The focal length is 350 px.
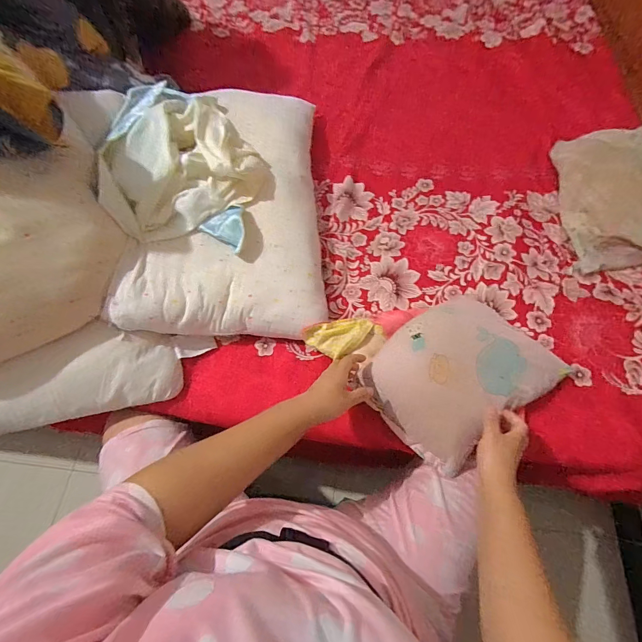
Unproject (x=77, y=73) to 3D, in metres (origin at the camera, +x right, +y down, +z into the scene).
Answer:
(-0.493, -0.501, 0.709)

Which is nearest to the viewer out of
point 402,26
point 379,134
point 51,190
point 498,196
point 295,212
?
point 51,190

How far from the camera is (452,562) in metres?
0.499

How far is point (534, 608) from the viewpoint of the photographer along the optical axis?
36.8 centimetres

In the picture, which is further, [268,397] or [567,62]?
[567,62]

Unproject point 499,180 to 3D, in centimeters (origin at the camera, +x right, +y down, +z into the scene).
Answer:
(42.6, -33.6, 83.8)

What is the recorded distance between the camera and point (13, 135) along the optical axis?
490mm

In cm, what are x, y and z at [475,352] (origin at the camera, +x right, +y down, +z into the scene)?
(26.0, 5.2, 59.0)

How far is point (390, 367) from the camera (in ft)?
1.873

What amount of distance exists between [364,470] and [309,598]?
707 millimetres

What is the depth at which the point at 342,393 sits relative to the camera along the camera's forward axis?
503 mm

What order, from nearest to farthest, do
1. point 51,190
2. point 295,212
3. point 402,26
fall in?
point 51,190 < point 295,212 < point 402,26

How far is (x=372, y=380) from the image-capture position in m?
0.597

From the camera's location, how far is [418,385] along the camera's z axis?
1.836 ft

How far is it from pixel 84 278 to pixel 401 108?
0.896m

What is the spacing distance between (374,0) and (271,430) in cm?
141.1

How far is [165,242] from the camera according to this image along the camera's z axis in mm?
644

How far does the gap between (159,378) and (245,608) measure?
1.505 ft

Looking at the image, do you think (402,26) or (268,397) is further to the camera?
(402,26)

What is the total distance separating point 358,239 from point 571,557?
3.425 feet

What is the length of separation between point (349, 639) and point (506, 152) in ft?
3.283

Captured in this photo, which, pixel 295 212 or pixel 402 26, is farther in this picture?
pixel 402 26

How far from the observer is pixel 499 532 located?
418 millimetres
